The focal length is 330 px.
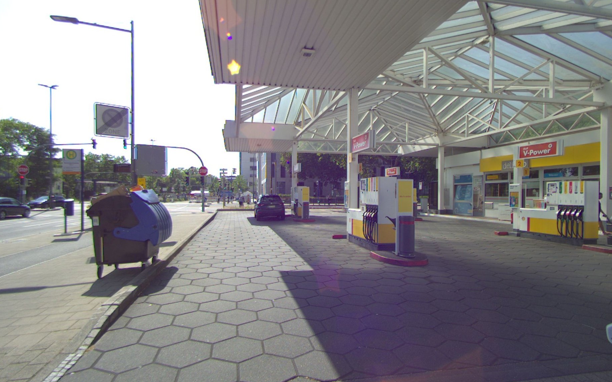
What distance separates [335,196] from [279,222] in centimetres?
4787

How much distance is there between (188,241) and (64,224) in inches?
391

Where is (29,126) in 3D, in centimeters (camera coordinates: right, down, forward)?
(-5235, -1166, 6203)

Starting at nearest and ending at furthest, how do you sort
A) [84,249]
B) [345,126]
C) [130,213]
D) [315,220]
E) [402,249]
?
[130,213] → [402,249] → [84,249] → [345,126] → [315,220]

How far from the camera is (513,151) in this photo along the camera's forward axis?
41.6 ft

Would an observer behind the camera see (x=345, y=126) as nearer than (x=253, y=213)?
Yes

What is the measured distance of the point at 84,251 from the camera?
8.02 m

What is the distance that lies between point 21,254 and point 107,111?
17.5ft

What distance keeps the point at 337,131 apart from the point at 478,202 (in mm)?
11644

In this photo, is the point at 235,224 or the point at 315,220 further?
the point at 315,220

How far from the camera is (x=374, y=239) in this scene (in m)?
8.68

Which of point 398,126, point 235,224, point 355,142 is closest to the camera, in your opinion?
point 355,142

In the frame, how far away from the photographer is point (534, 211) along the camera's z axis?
11.6 meters

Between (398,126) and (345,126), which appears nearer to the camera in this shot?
(345,126)

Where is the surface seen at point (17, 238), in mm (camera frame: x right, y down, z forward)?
(-9276, 1474, 10504)

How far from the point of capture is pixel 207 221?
15.3m

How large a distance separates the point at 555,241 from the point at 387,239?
554 centimetres

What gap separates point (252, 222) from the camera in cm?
1513

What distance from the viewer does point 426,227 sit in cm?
1352

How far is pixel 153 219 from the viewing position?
19.7 feet

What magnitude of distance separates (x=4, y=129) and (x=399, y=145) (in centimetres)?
6641

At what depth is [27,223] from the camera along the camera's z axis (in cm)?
1675

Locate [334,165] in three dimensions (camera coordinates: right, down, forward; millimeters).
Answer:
(6651, -5749, 77590)
